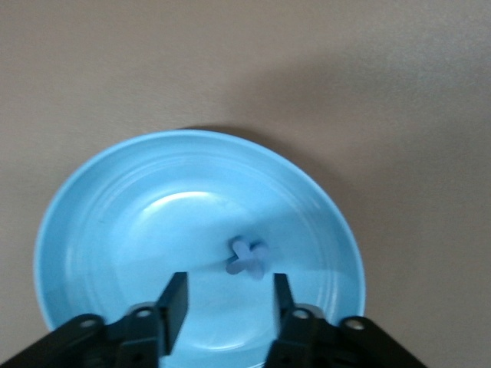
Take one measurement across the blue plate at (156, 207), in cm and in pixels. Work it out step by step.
Physical span ≈ 18.7 cm
Edge pixels: (36, 249), (357, 249)
Apparent span = 357 - 36 = 321 px
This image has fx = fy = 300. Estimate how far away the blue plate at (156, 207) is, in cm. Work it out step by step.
Distance = focal length × physical span / apparent span = 300 × 18.7 / 321 = 17.5 cm
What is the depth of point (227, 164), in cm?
17.3
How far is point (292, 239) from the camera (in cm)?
18.5
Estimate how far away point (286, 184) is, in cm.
16.9
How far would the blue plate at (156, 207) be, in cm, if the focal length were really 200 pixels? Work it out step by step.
Distance = focal length × physical span / apparent span = 200 × 18.7 / 321 = 11.7 cm
